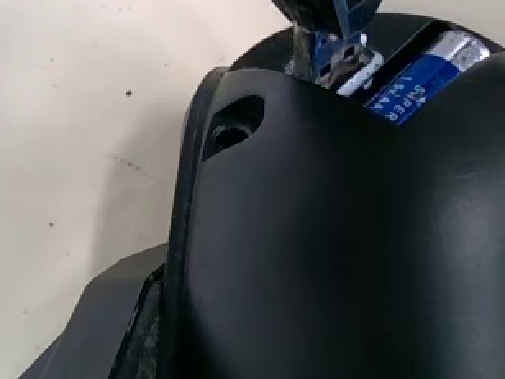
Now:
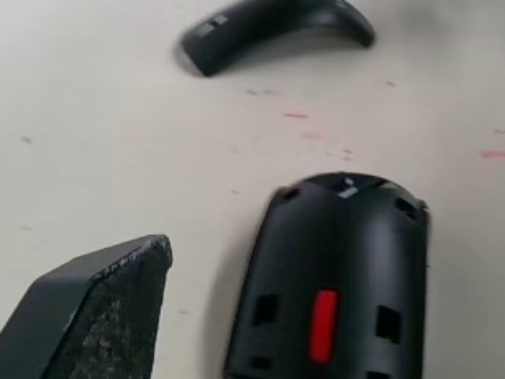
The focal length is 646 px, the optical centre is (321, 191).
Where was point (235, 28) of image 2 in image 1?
out of view
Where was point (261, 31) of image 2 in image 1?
out of view
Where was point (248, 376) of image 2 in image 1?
out of view
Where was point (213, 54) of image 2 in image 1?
out of view
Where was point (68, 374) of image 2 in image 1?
on the gripper
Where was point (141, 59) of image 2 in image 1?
out of view
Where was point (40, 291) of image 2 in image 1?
on the gripper
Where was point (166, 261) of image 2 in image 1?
on the gripper
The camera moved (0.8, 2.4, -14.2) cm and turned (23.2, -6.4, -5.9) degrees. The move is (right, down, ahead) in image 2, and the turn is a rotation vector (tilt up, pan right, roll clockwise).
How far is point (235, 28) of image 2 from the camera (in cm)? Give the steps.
Match in image 1: out of view, so can't triangulate
Estimated depth ~ 35.8 cm
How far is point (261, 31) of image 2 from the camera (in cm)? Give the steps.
Match in image 1: out of view, so can't triangulate
Estimated depth ~ 36.0 cm
